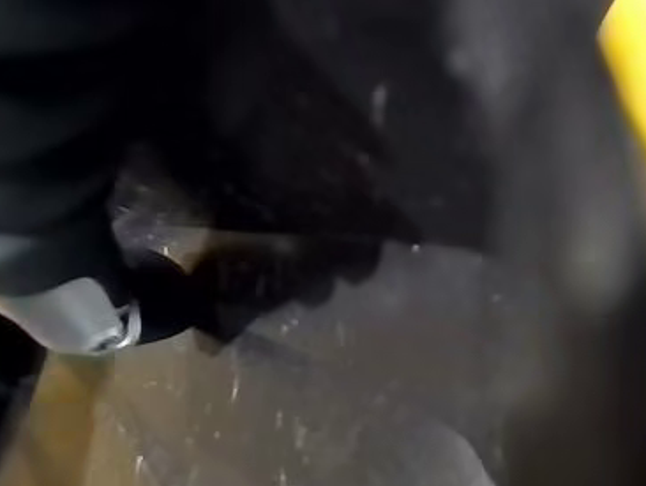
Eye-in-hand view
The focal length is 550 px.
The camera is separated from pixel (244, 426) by 12.8 cm.
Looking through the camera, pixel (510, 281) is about 11.1 cm away.
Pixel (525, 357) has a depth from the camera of 10.5 cm.
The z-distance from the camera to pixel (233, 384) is 13.2 cm.
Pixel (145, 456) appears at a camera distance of 13.5 cm.
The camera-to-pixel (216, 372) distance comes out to 13.5 cm.
